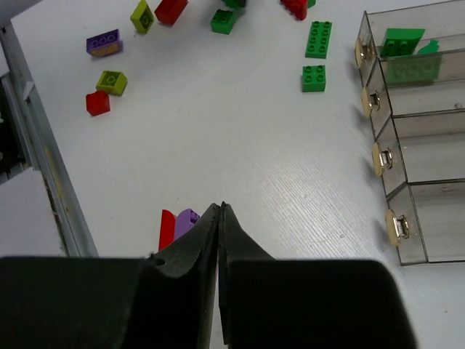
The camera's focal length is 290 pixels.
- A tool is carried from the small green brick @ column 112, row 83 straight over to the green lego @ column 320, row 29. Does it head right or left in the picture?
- Right.
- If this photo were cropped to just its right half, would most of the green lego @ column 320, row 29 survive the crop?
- Yes.
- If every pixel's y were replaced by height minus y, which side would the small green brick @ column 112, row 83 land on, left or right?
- Left.
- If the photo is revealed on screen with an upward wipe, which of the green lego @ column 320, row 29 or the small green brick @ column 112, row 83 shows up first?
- The small green brick.
